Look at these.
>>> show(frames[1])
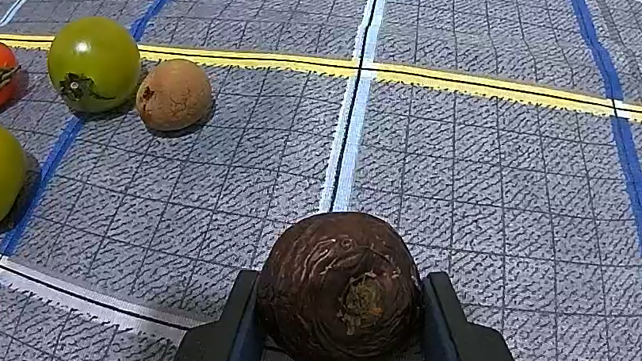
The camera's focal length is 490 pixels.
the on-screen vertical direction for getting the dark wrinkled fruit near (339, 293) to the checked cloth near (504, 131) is up
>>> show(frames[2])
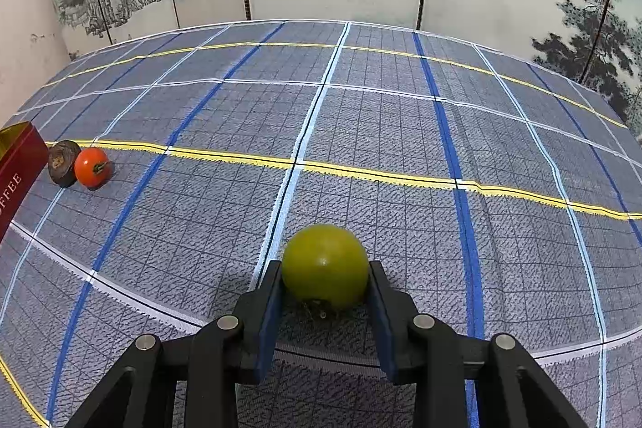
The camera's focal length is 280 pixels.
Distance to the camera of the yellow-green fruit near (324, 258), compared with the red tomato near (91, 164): closer.
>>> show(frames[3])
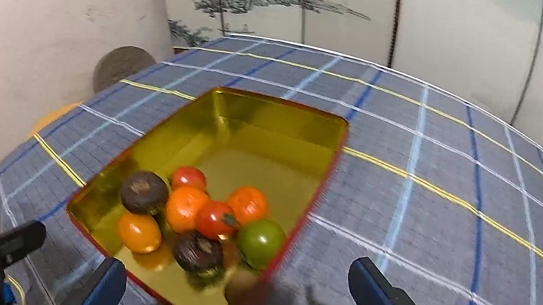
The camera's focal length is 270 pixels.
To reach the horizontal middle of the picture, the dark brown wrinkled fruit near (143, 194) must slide right.
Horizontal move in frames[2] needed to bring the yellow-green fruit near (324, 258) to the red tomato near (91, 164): left.
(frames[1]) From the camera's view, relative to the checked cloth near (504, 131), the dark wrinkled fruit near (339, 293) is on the left.
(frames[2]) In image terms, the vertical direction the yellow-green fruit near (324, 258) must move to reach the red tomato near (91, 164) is up.
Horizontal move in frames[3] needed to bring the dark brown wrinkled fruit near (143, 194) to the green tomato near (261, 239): right.
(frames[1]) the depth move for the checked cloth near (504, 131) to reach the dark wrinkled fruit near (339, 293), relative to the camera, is closer
